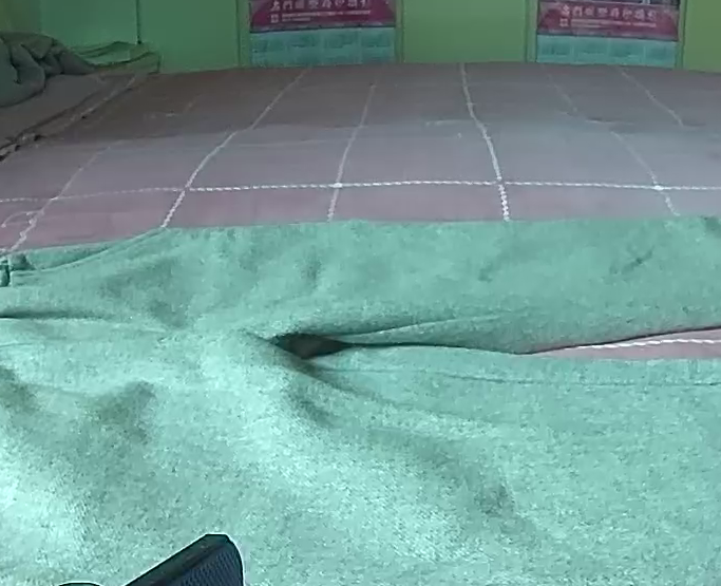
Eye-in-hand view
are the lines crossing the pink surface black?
no, they're white

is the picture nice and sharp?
not really, it looks a bit soft and grainy, with a greenish tint.

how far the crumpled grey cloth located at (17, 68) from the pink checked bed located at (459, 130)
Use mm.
Straight line: 956 mm.

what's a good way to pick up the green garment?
pinch a raised fold and lift gently

